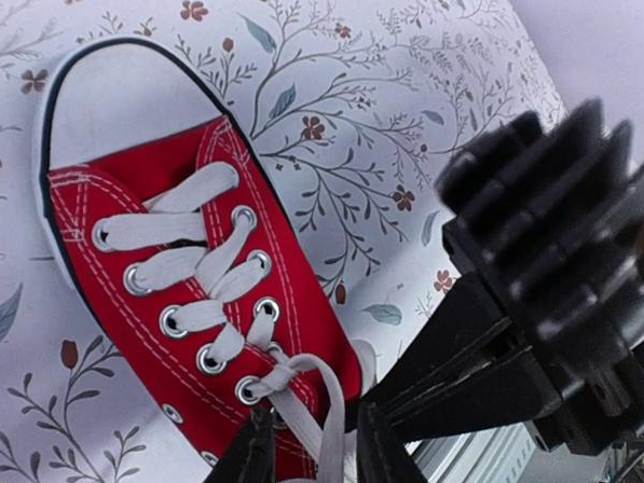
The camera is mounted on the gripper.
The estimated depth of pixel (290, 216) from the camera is 181 millimeters.
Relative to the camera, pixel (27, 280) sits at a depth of 111 millimeters.
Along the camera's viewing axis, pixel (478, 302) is 103 millimeters out.
